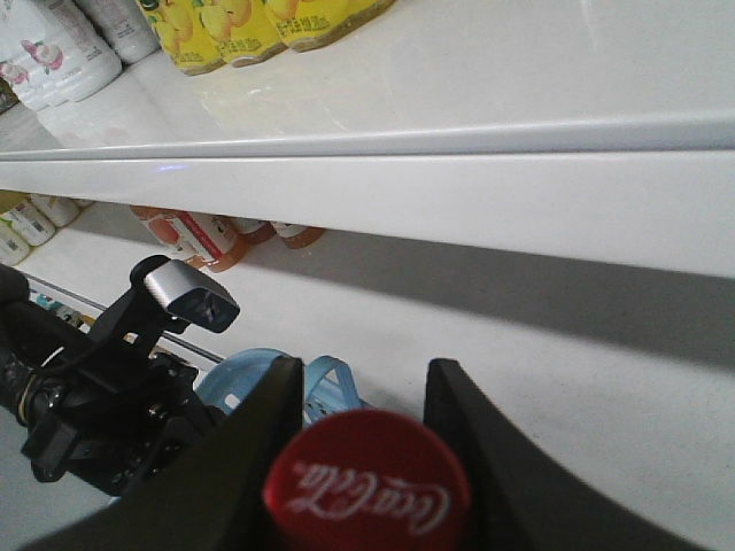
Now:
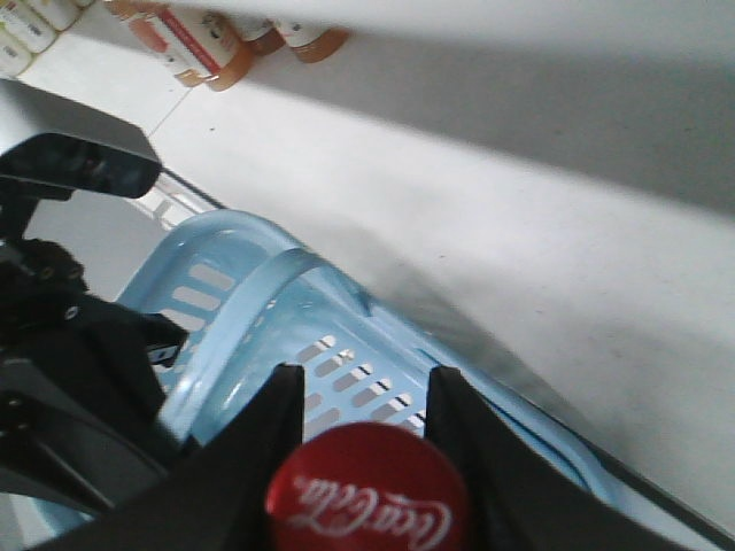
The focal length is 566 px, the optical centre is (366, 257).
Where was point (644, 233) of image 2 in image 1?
[547, 354]
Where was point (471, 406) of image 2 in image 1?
on the gripper
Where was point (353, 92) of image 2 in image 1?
[330, 269]
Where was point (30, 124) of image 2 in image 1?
[185, 278]
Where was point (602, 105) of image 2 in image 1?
[511, 273]
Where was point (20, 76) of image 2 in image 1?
[27, 264]
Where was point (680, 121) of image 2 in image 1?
[561, 282]
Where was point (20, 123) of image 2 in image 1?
[180, 278]
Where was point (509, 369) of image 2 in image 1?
hidden
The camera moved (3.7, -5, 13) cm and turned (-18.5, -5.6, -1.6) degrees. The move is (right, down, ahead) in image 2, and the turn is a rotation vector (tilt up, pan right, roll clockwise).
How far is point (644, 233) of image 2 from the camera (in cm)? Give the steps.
Match in image 1: (547, 354)
Lens distortion: small
With the camera's turn undone = (547, 354) rotated by (18.5, 5.6, 1.6) degrees = (609, 176)
Shift in y = 176 - 233 = -57 px
Pixels from centre = 176 - 257 = -81 px
Depth = (focal length * move down - pixels from centre * move ahead) / shift = (566 * (-5) - (-81) * 13) / (-57) = (-2830 - (-1053)) / (-57) = -1777 / (-57) = 31.2 cm
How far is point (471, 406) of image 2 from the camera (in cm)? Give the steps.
Match in image 1: it moves with the camera, so can't triangulate
Estimated depth ≈ 9.5 cm
